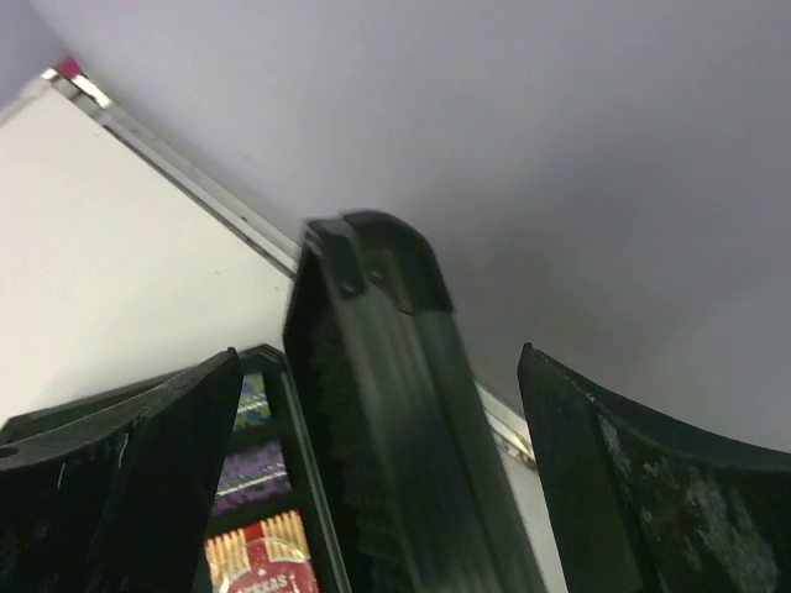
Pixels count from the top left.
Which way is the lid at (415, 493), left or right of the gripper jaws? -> Right
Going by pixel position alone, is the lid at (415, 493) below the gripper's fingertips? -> Yes
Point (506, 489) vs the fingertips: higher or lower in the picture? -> Lower
